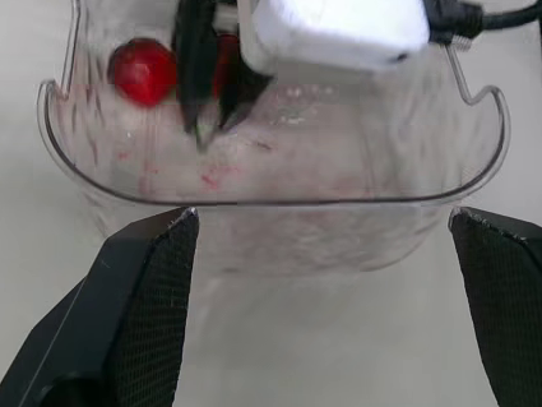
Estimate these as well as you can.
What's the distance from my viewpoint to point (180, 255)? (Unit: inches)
approximately 3.5 in
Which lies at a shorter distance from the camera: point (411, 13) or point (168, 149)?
point (411, 13)
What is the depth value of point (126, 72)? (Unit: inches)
approximately 9.1 in
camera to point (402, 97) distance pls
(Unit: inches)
approximately 10.6 in
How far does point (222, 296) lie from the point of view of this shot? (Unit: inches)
approximately 8.0 in
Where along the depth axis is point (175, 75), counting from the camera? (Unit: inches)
approximately 9.4 in
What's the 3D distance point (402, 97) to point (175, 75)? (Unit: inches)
approximately 4.7 in
